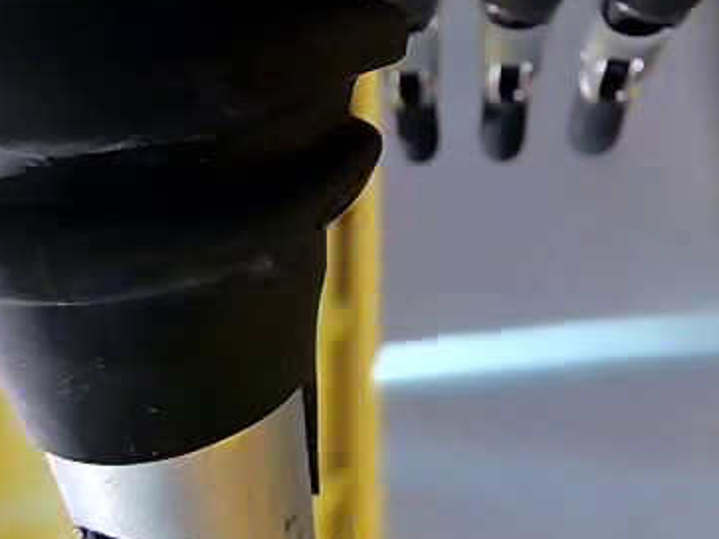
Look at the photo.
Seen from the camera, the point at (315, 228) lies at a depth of 68 mm.
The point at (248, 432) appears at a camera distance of 81 mm.
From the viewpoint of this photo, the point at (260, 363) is 76 mm away.
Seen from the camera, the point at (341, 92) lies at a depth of 65 mm.
